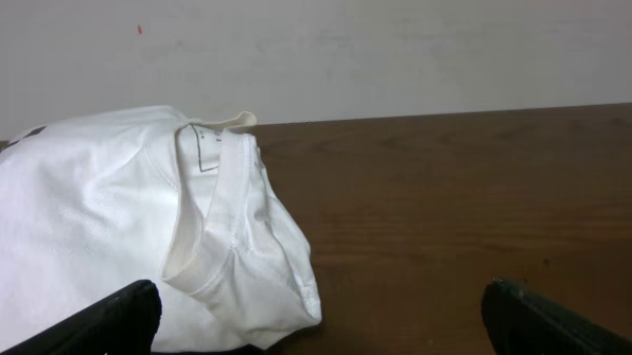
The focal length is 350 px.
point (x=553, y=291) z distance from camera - 0.294 m
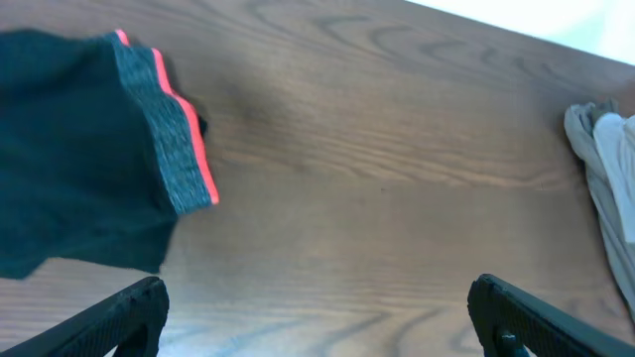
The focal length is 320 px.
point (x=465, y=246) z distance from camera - 0.477 m
